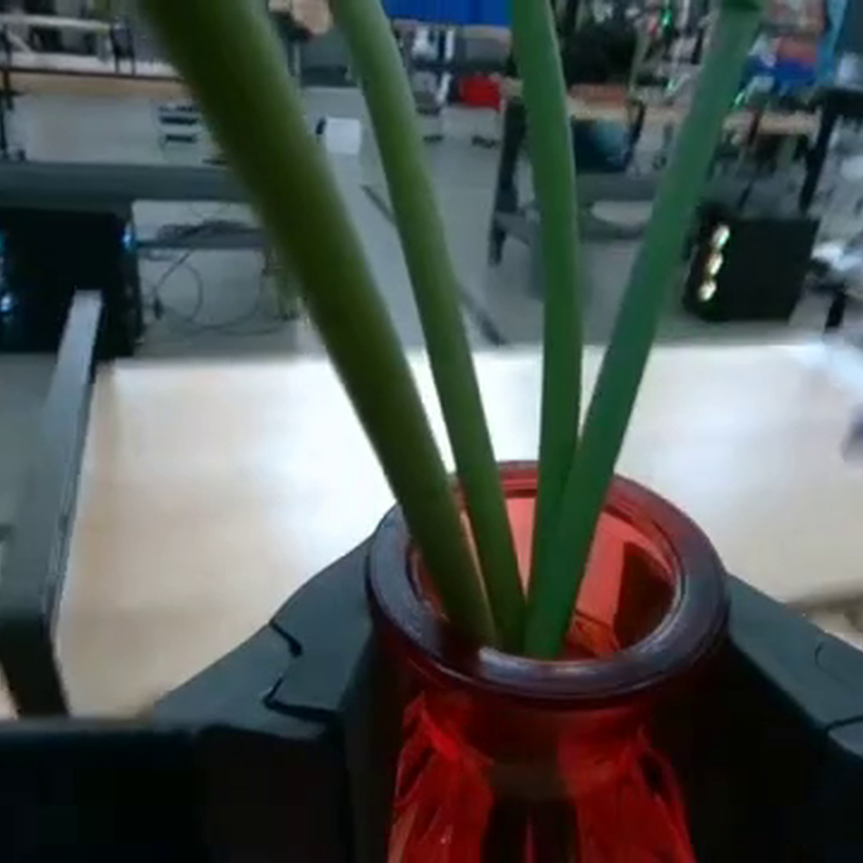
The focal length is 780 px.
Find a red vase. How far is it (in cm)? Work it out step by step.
Pixel: (538, 780)
Edges: (401, 681), (700, 667)
Span in the image = sqrt((700 - 401)^2 + (681 - 667)^2) = 299 px
Real span: about 3.0 cm
Depth = focal length * real span / span in the image = 780 * 3.0 / 299 = 7.8 cm
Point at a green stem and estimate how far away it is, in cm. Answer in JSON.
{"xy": [272, 130], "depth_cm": 5.0}
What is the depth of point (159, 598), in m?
0.215
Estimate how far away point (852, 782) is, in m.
0.058
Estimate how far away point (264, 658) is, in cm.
6.9
